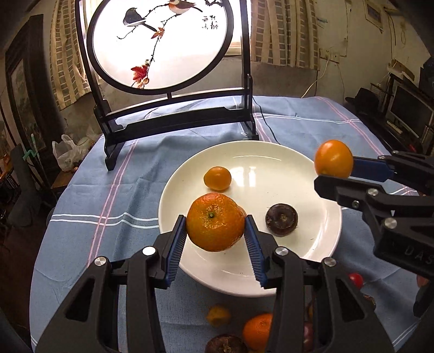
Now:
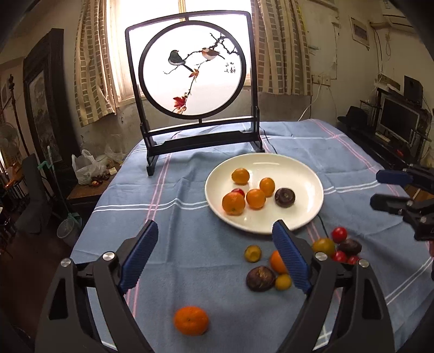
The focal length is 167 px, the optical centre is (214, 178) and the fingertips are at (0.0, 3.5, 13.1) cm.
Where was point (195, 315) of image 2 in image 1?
out of view
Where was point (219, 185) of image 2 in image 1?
[186, 191]
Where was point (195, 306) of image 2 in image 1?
out of view
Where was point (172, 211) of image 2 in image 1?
[118, 232]
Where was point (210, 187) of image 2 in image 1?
[172, 194]
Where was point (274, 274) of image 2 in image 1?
[245, 349]
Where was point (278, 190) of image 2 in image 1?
[272, 208]
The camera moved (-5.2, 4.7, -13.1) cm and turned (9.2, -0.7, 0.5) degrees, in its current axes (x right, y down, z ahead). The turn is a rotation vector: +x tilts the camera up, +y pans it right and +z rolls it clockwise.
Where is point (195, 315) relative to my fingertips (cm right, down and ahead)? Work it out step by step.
Match in image 1: out of view, so can't triangulate
Depth ~ 15.3 cm
Right of the camera ~ -2.3 cm
Down from the camera ~ 16.7 cm
Offset = (right, down, depth) - fingertips = (-2.3, 16.7, 15.3) - (0.0, 3.5, 13.1) = (-2.3, 13.2, 2.2) cm
Is that point where the fingertips would close? no
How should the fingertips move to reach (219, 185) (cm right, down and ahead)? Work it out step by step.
Match in image 1: (186, 191)
Lens distortion: small
Corrected for the turn = (186, 191) rotated by (-9.2, 0.7, -0.5) degrees = (188, 219)
Shift in y = 219 - 185 = 34 px
Pixels from centre = 219 - 178 = 41 px
Depth = (focal length * move down - pixels from centre * move ahead) / shift = (167 * 4.7 - 41 * (-13.1)) / 34 = (784.9 - (-537.1)) / 34 = 1322 / 34 = 38.9 cm
Right of the camera = (x - centre x) * depth / focal length = (219 - 214) * 38.9 / 167 = 1.2 cm
Down from the camera = (y - centre y) * depth / focal length = (185 - 178) * 38.9 / 167 = 1.6 cm
Offset = (right, down, depth) - fingertips = (1.2, 1.6, 38.9) - (0.0, 3.5, 13.1) = (1.2, -1.9, 25.8) cm
Is that point where the fingertips would close? no
